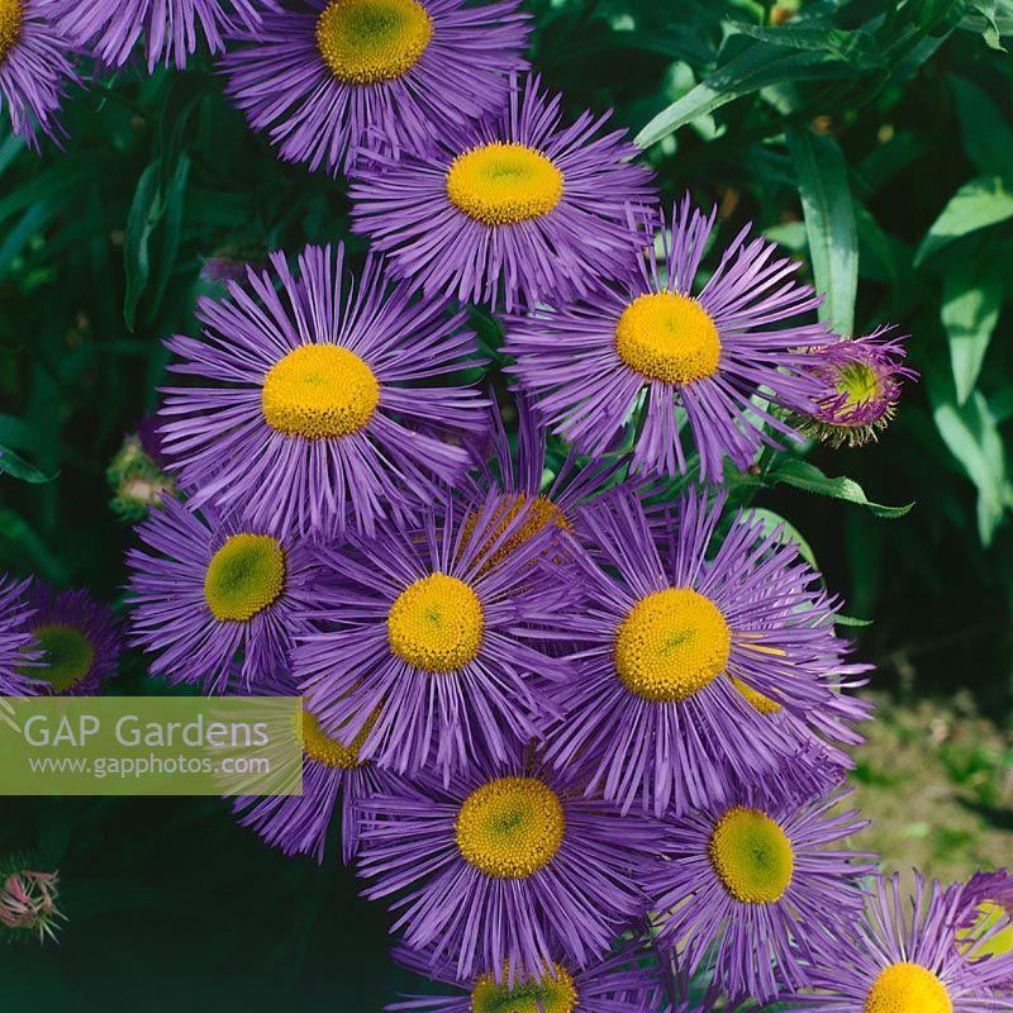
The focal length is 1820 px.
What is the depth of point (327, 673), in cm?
27.1
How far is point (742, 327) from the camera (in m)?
0.278
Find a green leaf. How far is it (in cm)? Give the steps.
Pixel: (737, 85)
Endpoints: (633, 141), (823, 55)
Size in pixels = sqrt((823 - 633)^2 + (141 - 55)^2) = 209 px
Real size: about 3.7 cm
Distance = focal length * real size / size in pixels = 1820 * 3.7 / 209 = 32.2 cm
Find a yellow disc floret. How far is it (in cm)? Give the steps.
Pixel: (671, 645)
Endpoints: (624, 685), (717, 607)
Size in pixels = sqrt((717 - 624)^2 + (685 - 607)^2) = 121 px
Real size: about 1.8 cm
Distance = focal length * real size / size in pixels = 1820 * 1.8 / 121 = 27.1 cm
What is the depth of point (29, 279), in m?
0.398
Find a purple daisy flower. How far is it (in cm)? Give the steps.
Pixel: (678, 353)
Endpoints: (521, 384), (819, 326)
Size in pixels = sqrt((819 - 521)^2 + (384 - 326)^2) = 304 px
Real size: about 4.6 cm
Distance = focal length * real size / size in pixels = 1820 * 4.6 / 304 = 27.5 cm
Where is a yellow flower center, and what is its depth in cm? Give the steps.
Pixel: (319, 393)
Endpoints: (261, 398), (379, 388)
Size in pixels = sqrt((379 - 261)^2 + (398 - 388)^2) = 118 px
Real size: about 1.8 cm
Distance = focal length * real size / size in pixels = 1820 * 1.8 / 118 = 27.8 cm
